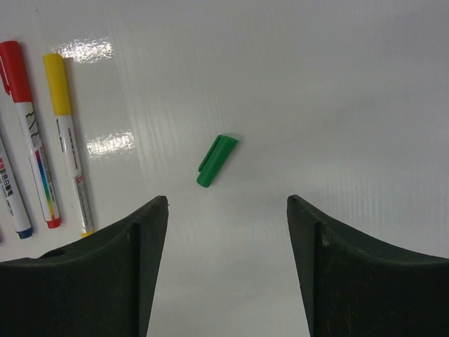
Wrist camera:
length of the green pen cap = 4 centimeters
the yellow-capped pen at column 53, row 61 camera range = 19 centimeters
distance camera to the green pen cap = 19 centimeters
